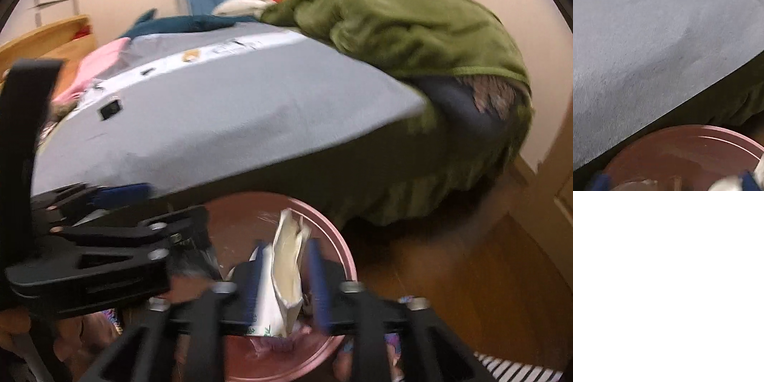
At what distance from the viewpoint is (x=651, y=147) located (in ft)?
0.808

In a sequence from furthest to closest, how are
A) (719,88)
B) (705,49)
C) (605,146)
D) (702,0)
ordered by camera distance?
(702,0) → (719,88) → (705,49) → (605,146)

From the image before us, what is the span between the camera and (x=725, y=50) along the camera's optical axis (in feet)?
0.807

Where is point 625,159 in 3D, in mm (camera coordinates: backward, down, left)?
(-227, 69, 47)

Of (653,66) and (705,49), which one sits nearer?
(653,66)

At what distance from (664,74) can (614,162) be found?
0.343 feet

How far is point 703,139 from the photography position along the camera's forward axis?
0.907 ft

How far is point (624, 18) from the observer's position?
9.72 inches

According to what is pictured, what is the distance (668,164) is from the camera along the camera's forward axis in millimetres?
294

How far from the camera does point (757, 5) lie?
295mm

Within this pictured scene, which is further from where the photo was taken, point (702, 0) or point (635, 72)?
point (702, 0)

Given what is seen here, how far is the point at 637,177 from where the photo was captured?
0.844ft

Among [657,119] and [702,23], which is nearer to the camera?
[657,119]

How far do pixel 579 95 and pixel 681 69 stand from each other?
0.102m

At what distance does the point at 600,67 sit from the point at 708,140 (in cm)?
16.7

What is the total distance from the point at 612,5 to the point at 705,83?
0.166 meters

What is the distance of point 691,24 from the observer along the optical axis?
245 mm

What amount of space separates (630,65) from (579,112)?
6.3 centimetres

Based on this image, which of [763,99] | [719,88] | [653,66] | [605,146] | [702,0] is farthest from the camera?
[763,99]

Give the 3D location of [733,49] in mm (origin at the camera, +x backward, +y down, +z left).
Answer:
(-250, -57, -77)

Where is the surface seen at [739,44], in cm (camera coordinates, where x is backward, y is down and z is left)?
(-25.5, -6.5, -8.8)

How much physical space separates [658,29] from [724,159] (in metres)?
0.202

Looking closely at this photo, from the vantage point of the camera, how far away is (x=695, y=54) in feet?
0.751
